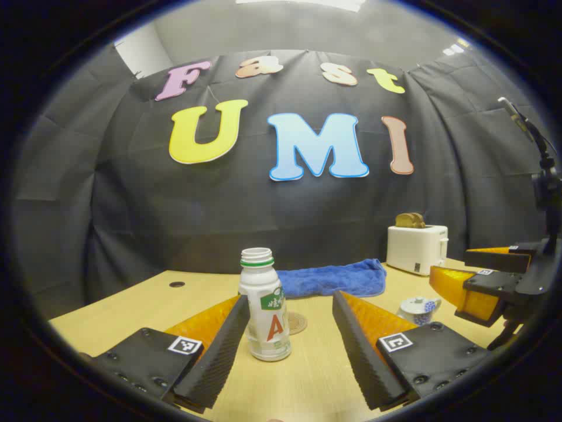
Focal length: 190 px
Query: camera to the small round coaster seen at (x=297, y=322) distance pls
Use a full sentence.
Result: The distance between the lens and the small round coaster seen at (x=297, y=322) is 287 mm.
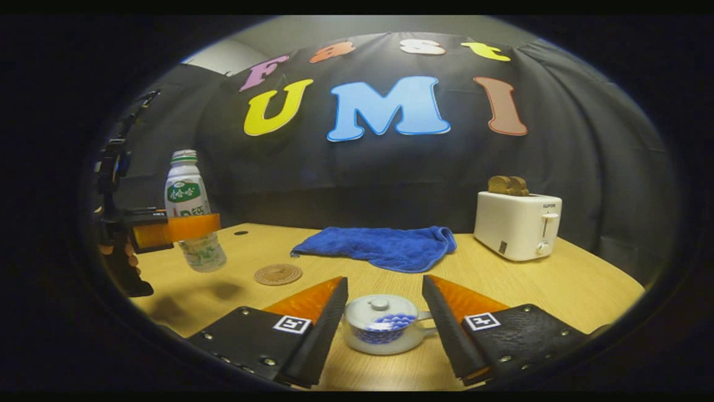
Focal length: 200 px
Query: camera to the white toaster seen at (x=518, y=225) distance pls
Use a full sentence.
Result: The distance between the lens and the white toaster seen at (x=518, y=225) is 278 mm.
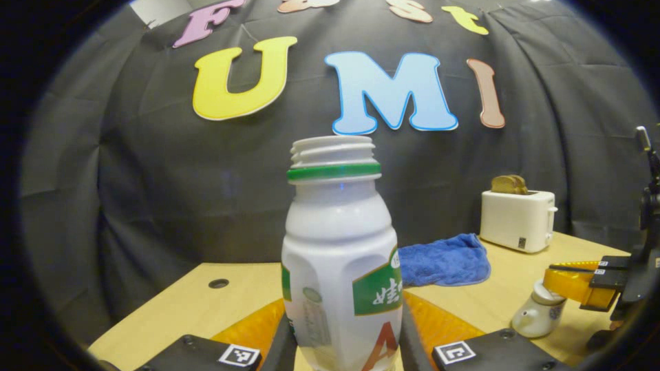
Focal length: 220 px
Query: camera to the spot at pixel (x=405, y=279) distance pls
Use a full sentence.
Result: The distance between the lens and the spot at pixel (x=405, y=279) is 389 mm.
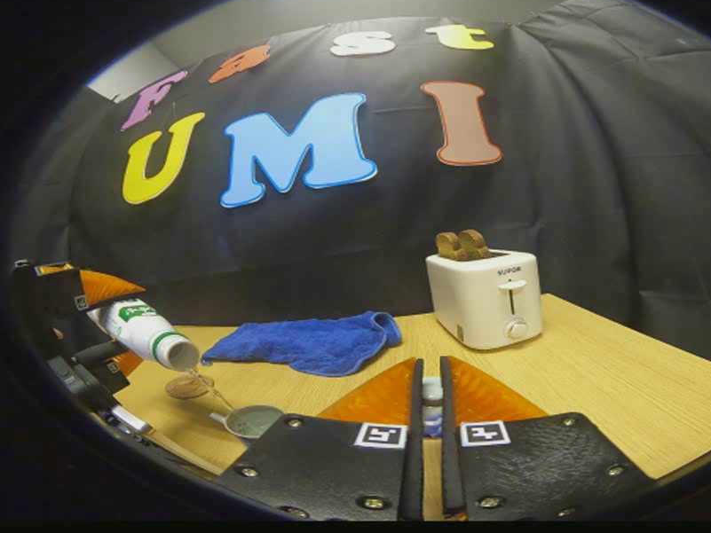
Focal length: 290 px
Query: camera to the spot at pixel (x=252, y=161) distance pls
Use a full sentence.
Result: The distance between the lens and the spot at pixel (x=252, y=161) is 627 mm.
